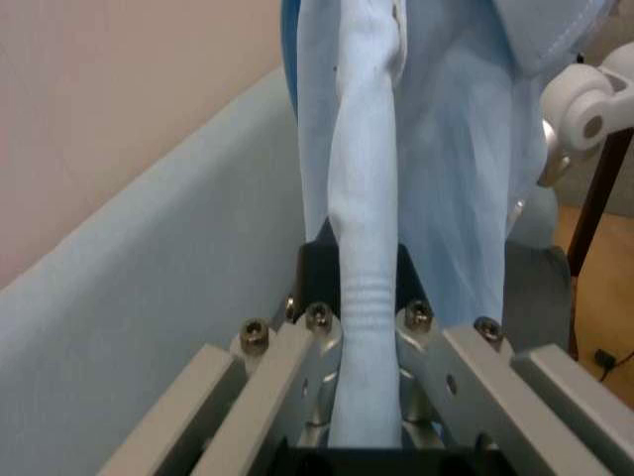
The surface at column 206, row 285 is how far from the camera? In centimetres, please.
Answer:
Maybe 66.3 centimetres.
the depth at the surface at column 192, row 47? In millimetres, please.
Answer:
686 millimetres, roughly.
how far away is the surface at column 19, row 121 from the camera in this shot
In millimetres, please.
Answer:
I'd say 471 millimetres.
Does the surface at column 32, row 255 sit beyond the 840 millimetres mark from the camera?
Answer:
no
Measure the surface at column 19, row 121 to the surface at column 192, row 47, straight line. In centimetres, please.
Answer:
approx 33.0 centimetres
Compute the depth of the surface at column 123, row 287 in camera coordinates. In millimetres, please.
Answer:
526 millimetres from the camera.
